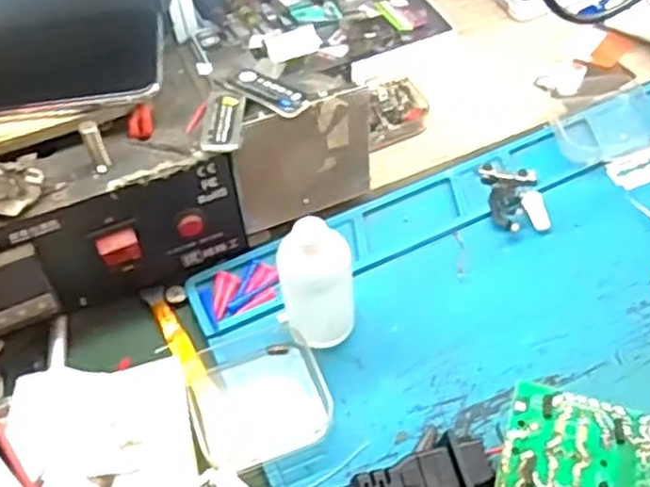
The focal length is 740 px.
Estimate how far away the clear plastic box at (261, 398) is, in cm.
36.1
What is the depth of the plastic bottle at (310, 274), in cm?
35.8
